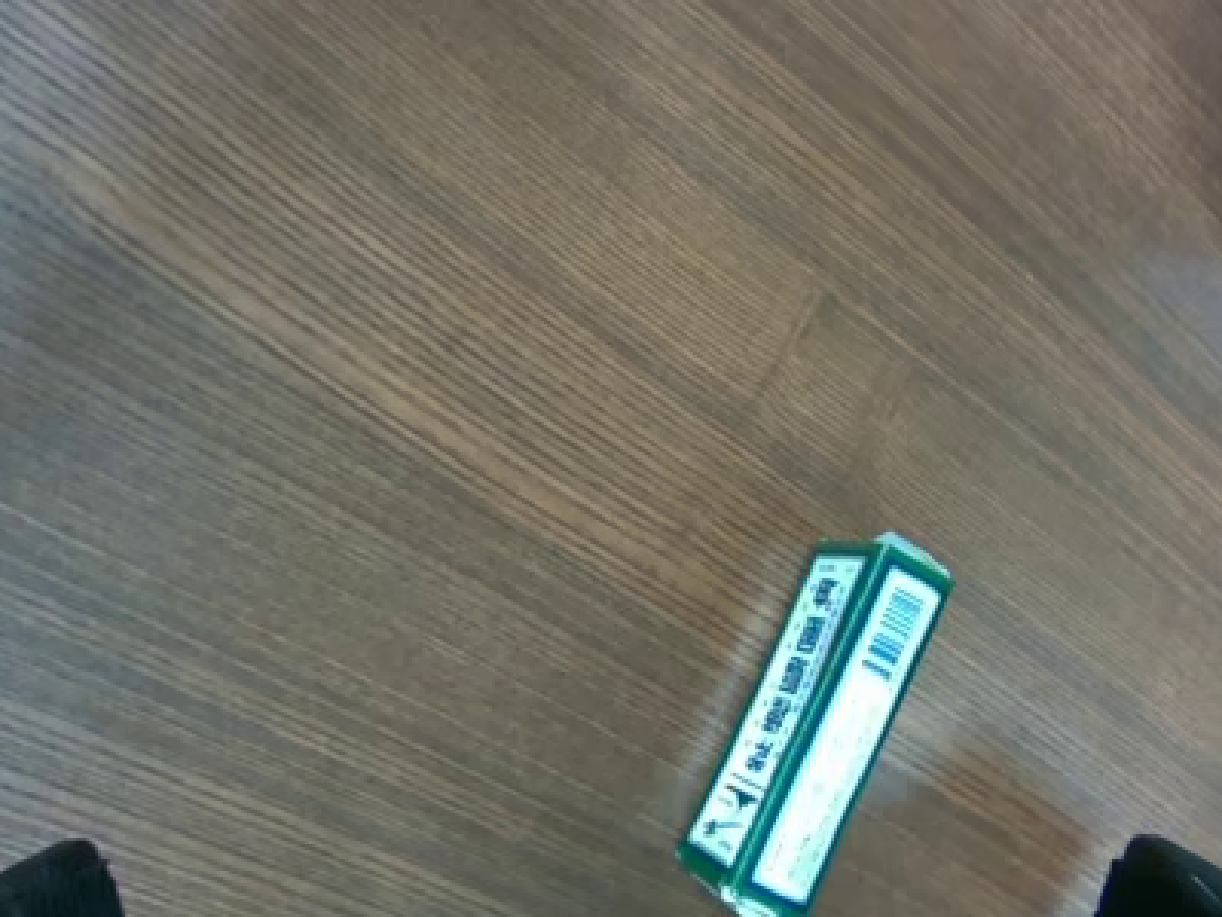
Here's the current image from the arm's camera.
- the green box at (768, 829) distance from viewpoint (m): 0.24
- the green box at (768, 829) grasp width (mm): 36
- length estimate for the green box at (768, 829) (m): 0.10
